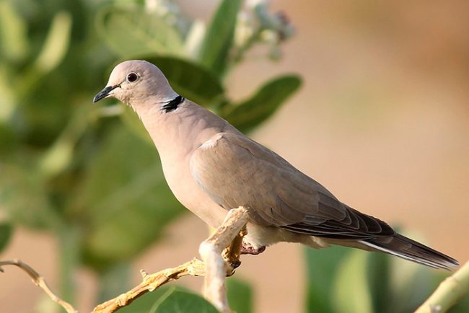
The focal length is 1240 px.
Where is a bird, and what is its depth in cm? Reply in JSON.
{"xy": [249, 175], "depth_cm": 87.1}
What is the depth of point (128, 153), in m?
1.160
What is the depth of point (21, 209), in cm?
125.2
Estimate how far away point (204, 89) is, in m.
0.926
